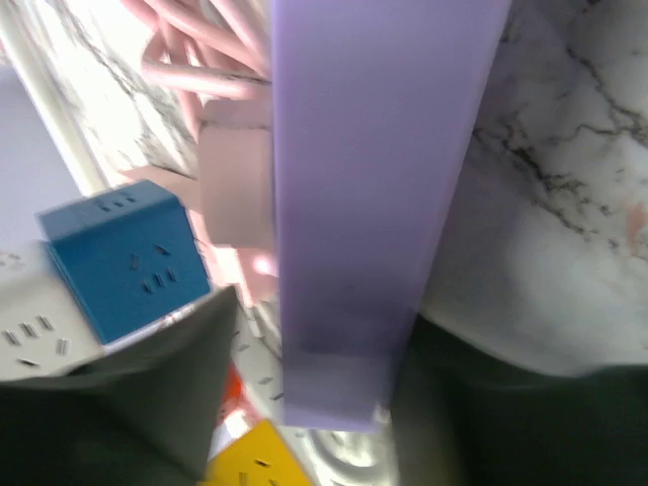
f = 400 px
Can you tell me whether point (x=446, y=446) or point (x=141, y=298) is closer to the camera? point (x=446, y=446)
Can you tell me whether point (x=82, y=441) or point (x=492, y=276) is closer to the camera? point (x=82, y=441)
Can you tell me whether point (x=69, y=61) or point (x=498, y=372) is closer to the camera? point (x=498, y=372)
